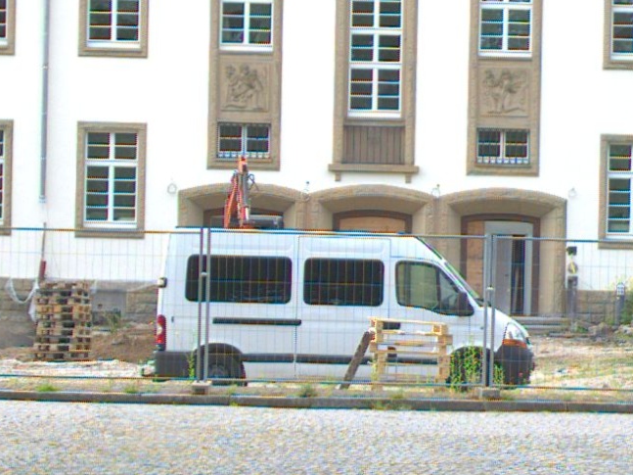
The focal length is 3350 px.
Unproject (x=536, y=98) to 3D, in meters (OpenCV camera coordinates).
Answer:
(4.93, -3.09, 75.13)

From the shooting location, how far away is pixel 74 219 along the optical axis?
7536 centimetres

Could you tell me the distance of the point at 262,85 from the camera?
75.3 meters

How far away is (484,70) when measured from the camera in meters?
75.2

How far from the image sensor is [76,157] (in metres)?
75.3

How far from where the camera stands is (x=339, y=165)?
75.3 metres

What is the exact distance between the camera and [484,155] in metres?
75.2

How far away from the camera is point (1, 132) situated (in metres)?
75.6

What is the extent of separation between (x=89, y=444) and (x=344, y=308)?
1814 cm

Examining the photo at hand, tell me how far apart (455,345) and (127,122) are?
32.6m

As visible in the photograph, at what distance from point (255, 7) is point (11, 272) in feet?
26.4

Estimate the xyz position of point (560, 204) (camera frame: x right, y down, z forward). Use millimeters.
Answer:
(5504, -748, 75670)

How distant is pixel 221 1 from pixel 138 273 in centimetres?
633

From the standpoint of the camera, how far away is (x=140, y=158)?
75504mm

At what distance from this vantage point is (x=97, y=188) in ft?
247

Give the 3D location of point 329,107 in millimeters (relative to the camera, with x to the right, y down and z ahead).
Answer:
(294, -2898, 75280)
